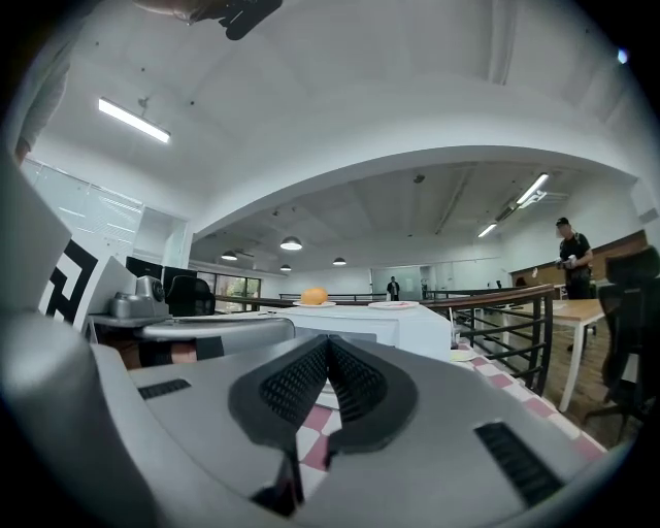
real distance the surface at (372, 254) to the surface at (434, 259): 2.15 meters.
the surface at (452, 275) depth (from camera): 4.53 meters.
nearer to lens (the surface at (434, 259) / the surface at (450, 197)): The surface at (450, 197).
the surface at (372, 254) observed depth: 5.42 meters.
